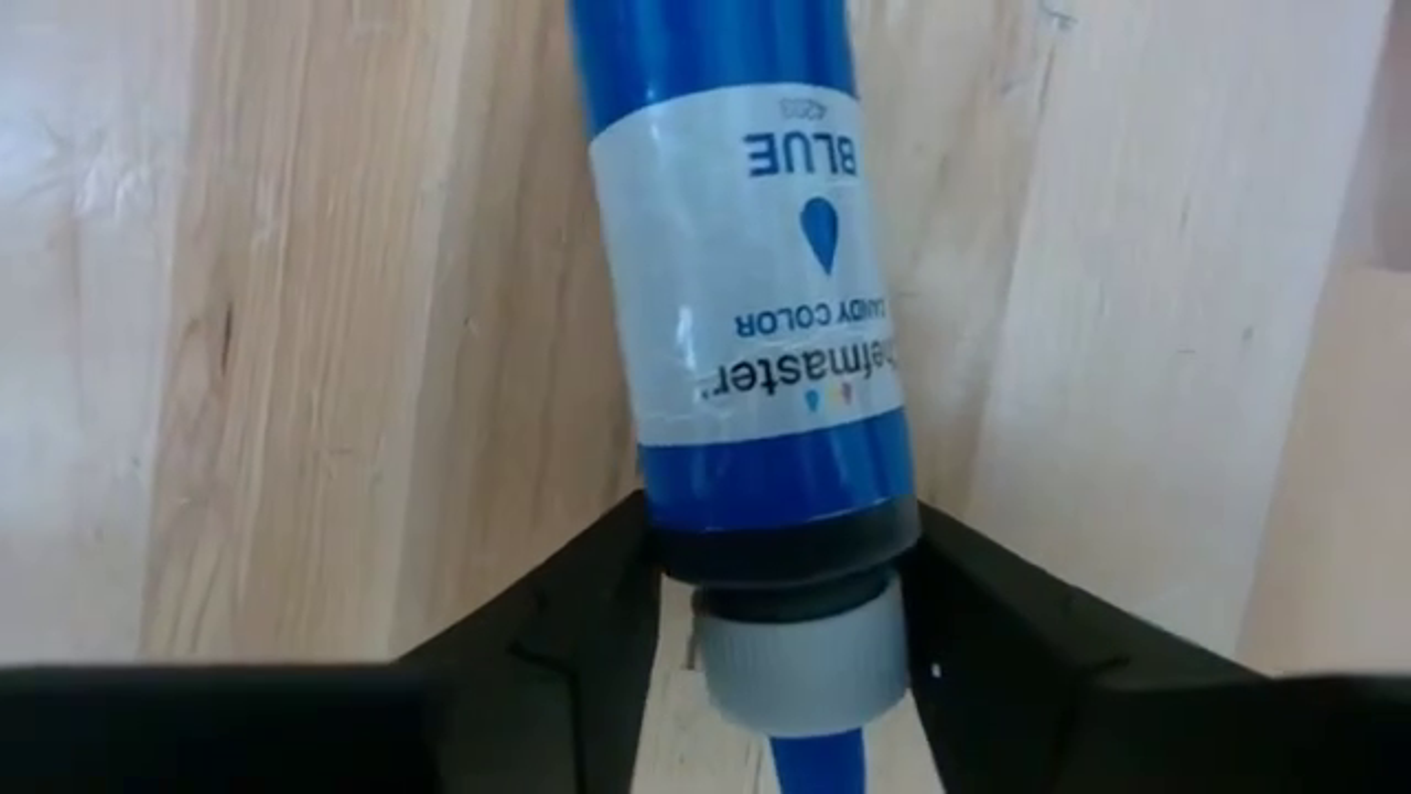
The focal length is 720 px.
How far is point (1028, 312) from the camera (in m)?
0.106
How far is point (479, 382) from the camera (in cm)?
11.4
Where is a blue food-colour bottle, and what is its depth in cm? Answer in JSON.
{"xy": [722, 106], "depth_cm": 7.6}
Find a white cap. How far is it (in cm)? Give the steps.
Position in the image: (805, 680)
Endpoints: (708, 683), (905, 646)
Apparent size = sqrt((905 - 708)^2 + (683 - 646)^2) = 200 px
True size ≈ 2.4 cm
Distance from the camera = focal length * true size / apparent size = 720 * 2.4 / 200 = 8.6 cm
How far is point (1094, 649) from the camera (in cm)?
6.2
